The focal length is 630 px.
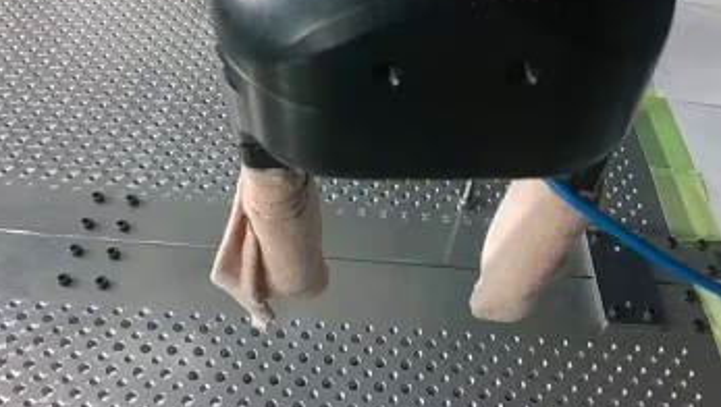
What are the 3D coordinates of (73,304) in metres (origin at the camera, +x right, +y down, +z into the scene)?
(-0.227, 0.080, 0.502)

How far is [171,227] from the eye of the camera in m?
0.56

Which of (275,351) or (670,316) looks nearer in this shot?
(275,351)

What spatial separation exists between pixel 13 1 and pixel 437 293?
0.61 meters

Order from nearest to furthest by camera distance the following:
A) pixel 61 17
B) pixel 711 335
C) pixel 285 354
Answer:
pixel 285 354, pixel 711 335, pixel 61 17

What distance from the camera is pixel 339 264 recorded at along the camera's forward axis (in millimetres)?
546

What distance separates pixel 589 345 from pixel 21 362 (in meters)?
0.44

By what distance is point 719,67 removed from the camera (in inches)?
31.09

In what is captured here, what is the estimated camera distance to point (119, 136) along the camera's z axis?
0.63 metres

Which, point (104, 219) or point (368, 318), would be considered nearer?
point (368, 318)

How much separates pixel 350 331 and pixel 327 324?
0.02m

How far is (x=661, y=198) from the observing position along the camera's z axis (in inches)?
24.63

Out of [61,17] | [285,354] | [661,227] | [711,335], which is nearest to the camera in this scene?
[285,354]

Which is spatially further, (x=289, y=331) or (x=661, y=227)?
(x=661, y=227)

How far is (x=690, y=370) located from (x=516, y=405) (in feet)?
0.50

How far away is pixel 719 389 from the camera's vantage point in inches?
19.27

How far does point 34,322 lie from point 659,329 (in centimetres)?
50.4

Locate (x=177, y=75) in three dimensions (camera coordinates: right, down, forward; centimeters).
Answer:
(-19.8, -13.8, 69.7)

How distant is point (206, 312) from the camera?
505 mm

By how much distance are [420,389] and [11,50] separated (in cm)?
57.2

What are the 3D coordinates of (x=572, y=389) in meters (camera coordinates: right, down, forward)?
(0.165, 0.145, 0.485)

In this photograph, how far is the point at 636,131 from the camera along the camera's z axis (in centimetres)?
69.1

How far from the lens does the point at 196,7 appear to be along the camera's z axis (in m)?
0.79
